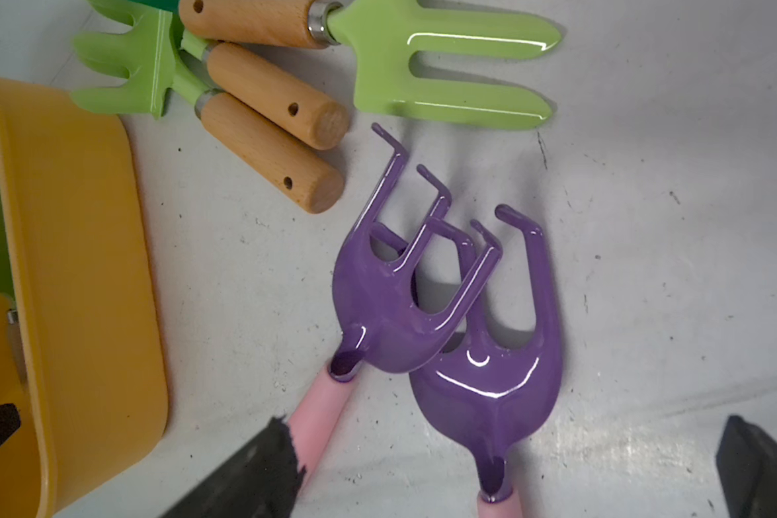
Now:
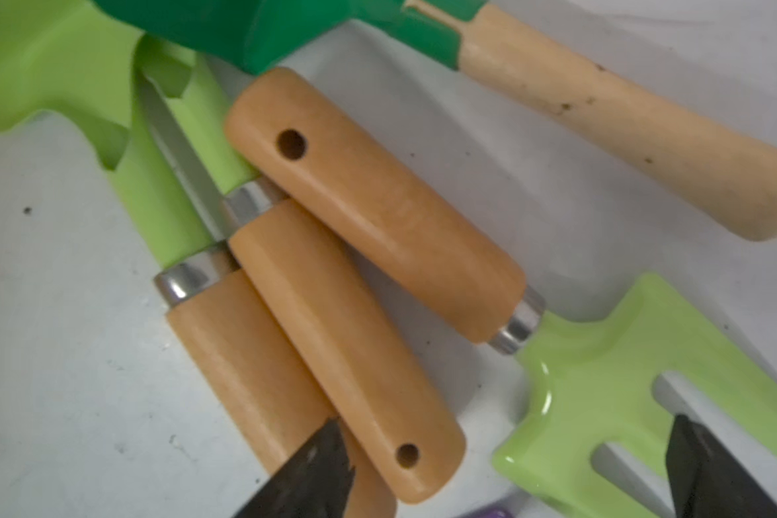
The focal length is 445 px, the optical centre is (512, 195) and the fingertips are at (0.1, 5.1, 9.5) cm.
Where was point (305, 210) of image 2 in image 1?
[228, 43]
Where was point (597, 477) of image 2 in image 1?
[419, 80]
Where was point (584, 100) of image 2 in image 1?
out of view
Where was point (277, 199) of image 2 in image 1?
[216, 44]
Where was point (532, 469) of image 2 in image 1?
[374, 94]
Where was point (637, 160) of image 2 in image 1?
out of view
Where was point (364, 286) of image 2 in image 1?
[264, 59]
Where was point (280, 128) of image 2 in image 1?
[193, 2]
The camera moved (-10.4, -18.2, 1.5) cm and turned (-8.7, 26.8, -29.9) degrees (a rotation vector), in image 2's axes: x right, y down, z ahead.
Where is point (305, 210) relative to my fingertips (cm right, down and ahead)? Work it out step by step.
Match in image 1: (228, 43)
Lens distortion: small
Without the rotation = (228, 43) rotated by (8.7, -26.8, 29.9) degrees = (-29, -445)
Parallax in y = -445 - 210 = -655 px
Pixels from centre = -445 - 195 = -640 px
Depth = (focal length * move down - pixels from centre * move ahead) / parallax = (445 * (-18.2) - (-640) * 1.5) / (-655) = (-8099 - (-960)) / (-655) = -7139 / (-655) = 10.9 cm
Right of the camera = (x - centre x) * depth / focal length = (305 - 512) * 10.9 / 445 = -5.1 cm
Down from the camera = (y - centre y) * depth / focal length = (210 - 195) * 10.9 / 445 = 0.4 cm
From the fingertips = (right, down, depth) - fingertips = (-5.1, 0.4, 10.9) - (0.1, 5.1, 9.5) = (-5.2, -4.7, 1.4) cm
Is that point where the fingertips would close? no
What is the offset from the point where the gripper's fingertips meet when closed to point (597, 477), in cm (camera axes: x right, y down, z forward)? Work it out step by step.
Match in image 1: (419, 80)
Lens distortion: small
Without the rotation = (419, 80) rotated by (8.7, -26.8, 29.9) degrees = (274, -130)
Parallax in y = -130 - 477 = -607 px
Pixels from centre = -130 - 195 = -325 px
Depth = (focal length * move down - pixels from centre * move ahead) / parallax = (445 * (-18.2) - (-325) * 1.5) / (-607) = (-8099 - (-487.5)) / (-607) = -7611.5 / (-607) = 12.5 cm
Right of the camera: about 2.4 cm
Down from the camera: about 7.4 cm
From the fingertips = (right, down, depth) - fingertips = (2.4, 7.4, 12.5) - (0.1, 5.1, 9.5) = (2.3, 2.3, 3.0) cm
Is that point where the fingertips would close? no
